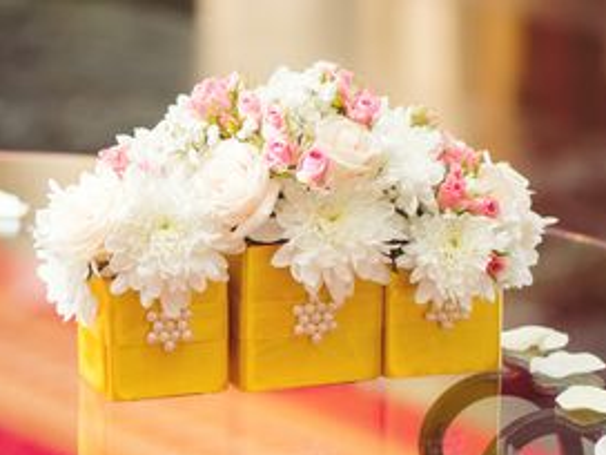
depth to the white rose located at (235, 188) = 5 ft
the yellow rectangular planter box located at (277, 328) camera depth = 5 ft
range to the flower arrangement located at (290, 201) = 5 ft
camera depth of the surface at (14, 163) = 7 ft
